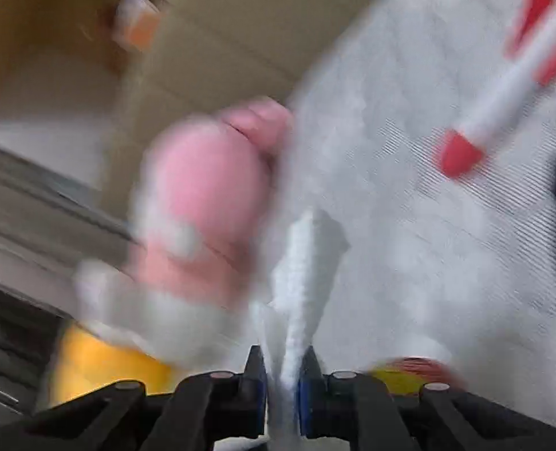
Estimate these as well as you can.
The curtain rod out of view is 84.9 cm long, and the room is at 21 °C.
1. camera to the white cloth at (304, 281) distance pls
about 5.2 in
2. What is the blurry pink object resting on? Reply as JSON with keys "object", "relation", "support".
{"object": "blurry pink object", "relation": "on", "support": "pale wrinkled surface"}
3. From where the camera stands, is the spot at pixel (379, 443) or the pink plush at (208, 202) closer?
the spot at pixel (379, 443)
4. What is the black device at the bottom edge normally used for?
It is a gripper, normally used for grasping and holding things.
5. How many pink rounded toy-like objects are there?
There is one pink rounded toy-like object.
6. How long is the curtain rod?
The curtain rod is 84.9 cm long.
